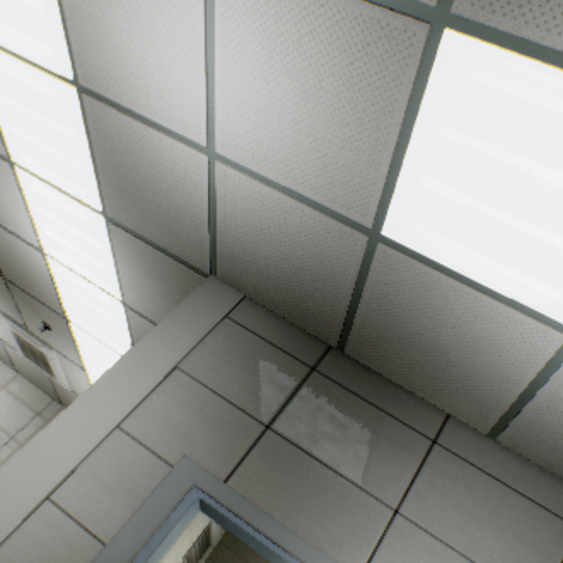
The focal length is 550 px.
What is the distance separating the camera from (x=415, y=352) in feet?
9.85

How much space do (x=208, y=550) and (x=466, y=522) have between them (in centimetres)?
513

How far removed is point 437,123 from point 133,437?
215cm

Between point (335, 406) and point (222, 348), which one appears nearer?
point (335, 406)

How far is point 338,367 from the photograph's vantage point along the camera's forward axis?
333 cm

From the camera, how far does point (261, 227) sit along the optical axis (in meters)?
3.12

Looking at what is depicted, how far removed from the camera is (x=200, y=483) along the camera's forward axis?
273cm

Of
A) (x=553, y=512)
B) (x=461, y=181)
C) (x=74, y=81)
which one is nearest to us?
(x=461, y=181)

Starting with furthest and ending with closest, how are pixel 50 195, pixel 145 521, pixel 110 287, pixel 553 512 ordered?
pixel 110 287, pixel 50 195, pixel 553 512, pixel 145 521

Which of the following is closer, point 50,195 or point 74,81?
point 74,81

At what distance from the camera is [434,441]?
3.05 meters

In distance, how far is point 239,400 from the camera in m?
3.11

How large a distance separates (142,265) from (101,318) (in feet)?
4.54

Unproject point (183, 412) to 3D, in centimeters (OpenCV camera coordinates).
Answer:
(-55, 75, 303)

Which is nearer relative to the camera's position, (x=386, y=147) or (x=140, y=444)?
(x=386, y=147)

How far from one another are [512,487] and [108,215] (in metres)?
3.18

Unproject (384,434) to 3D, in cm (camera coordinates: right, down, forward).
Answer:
(59, 88, 305)

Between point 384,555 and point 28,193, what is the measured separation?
383 centimetres

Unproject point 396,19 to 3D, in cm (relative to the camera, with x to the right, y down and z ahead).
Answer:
(41, -92, 203)

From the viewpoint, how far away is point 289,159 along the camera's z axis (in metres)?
2.70

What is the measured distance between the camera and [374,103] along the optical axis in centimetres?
227

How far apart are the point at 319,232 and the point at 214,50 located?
995 millimetres

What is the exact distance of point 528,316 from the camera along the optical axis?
2445 mm
